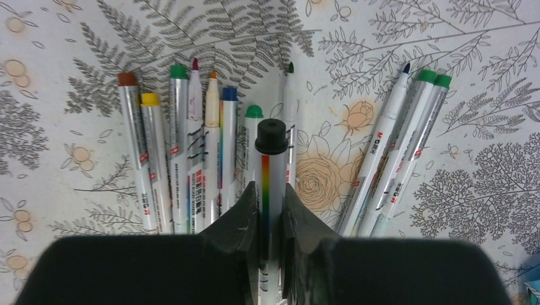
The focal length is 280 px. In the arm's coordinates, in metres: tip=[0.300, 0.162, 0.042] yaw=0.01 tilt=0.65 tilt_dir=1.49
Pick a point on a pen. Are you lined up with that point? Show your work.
Pen: pixel (151, 106)
Spot straight below the gripper: (271, 189)
Offset right in the image: about -0.070 m
Offset up in the image: about 0.045 m
Image right, in the arm's axes = (cos(yaw), sin(yaw)) = (cos(0.01), sin(0.01)) = (1.000, 0.010)
Image up, in the arm's axes = (-sin(yaw), cos(yaw)) = (-0.010, 1.000)
Move = offset right * image right + offset up * image up = -0.070 * (1.000, 0.010) + 0.045 * (-0.010, 1.000) = (-0.070, 0.044) m
Goal = tip + move = (0.300, 0.162) + (-0.070, 0.044) = (0.230, 0.206) m
Length of the move = sqrt((-0.070)^2 + 0.044^2) = 0.083 m
Lined up (within 0.02 m)? 0.083 >= 0.02, so no
